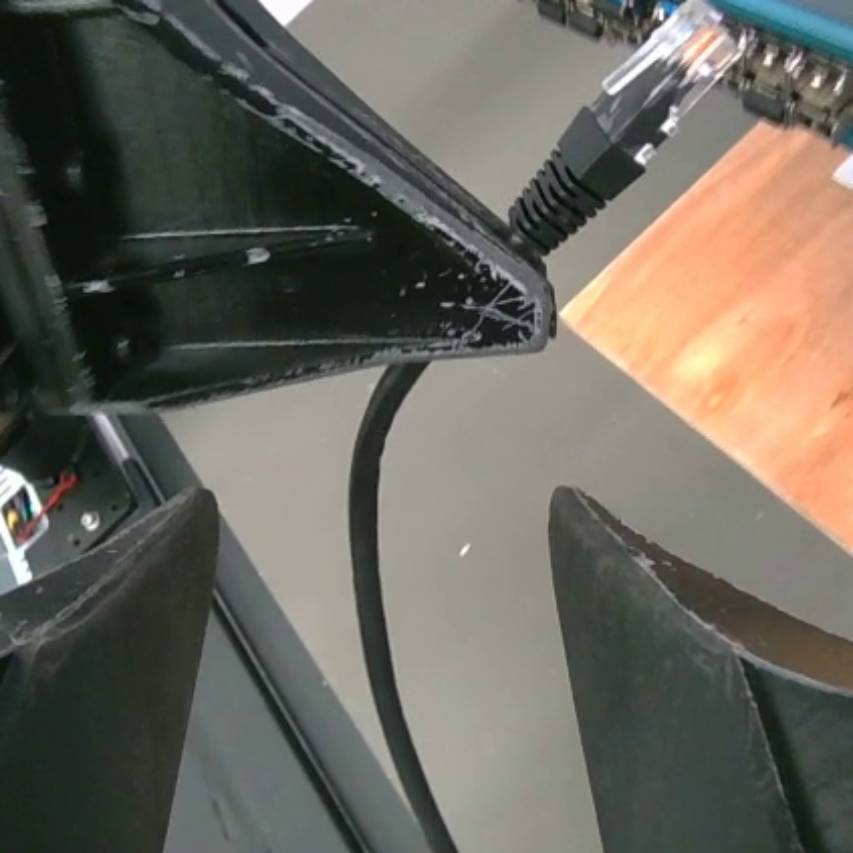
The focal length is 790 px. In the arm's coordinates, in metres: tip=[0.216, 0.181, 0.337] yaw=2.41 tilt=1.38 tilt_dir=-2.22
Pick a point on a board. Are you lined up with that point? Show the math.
Board: at (839, 345)
Where the gripper would land if it went straight down: (618, 707)
Error right in the picture: about 0.148 m
Error up in the picture: about 0.181 m
Picture right, in the arm's axes = (cos(yaw), sin(yaw)) = (cos(2.41), sin(2.41)) = (-0.744, 0.668)
Picture up, in the arm's axes = (-sin(yaw), cos(yaw)) = (-0.668, -0.744)
Move = error right * picture right + error up * picture up = 0.148 * (-0.744, 0.668) + 0.181 * (-0.668, -0.744) = (-0.231, -0.036) m
New position = tip + move = (0.216, 0.181) + (-0.231, -0.036) = (-0.015, 0.145) m
Length of the move = sqrt((-0.231)^2 + (-0.036)^2) = 0.234 m
Lined up (within 0.02 m)? 0.234 >= 0.02, so no
